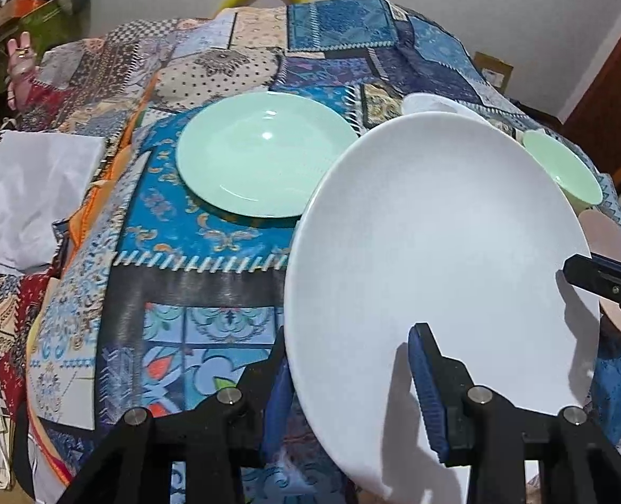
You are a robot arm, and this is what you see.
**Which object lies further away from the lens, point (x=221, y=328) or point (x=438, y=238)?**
Point (x=221, y=328) is more distant.

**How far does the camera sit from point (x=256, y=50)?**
Point (x=256, y=50) sits about 601mm away.

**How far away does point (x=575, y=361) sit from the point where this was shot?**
I'd say 135mm.

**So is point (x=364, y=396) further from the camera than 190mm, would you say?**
No

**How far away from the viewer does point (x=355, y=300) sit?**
118mm from the camera.

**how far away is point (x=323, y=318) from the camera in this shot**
About 108mm.

